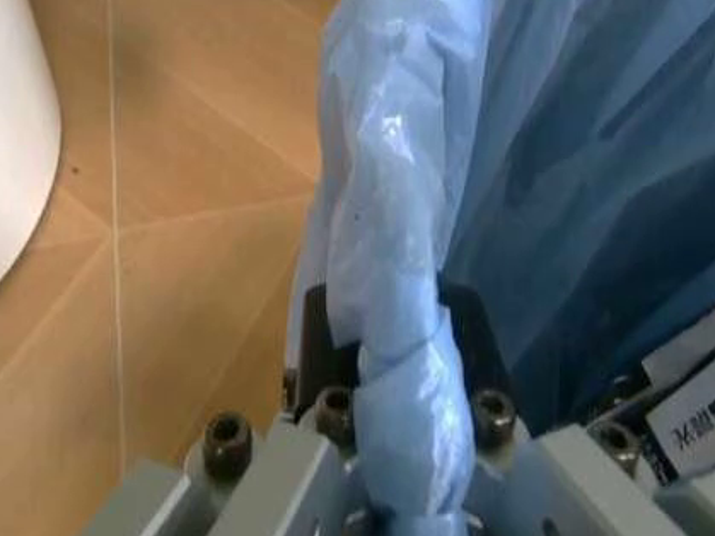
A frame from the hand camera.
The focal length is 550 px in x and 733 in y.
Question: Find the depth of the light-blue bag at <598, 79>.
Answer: ~18 centimeters.

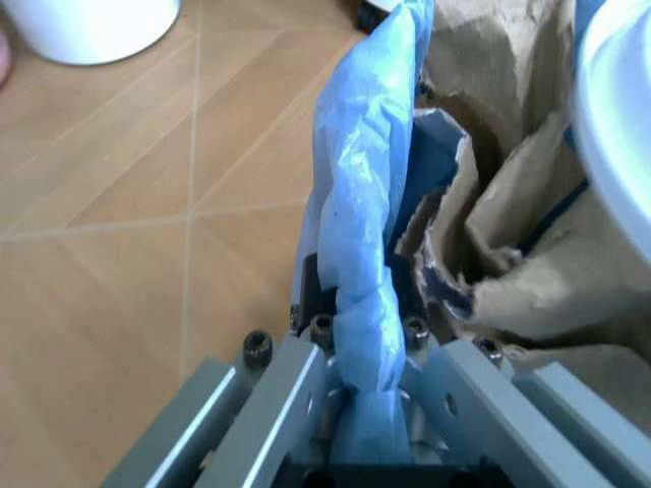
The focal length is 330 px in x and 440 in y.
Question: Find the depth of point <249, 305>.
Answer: ~43 centimeters.

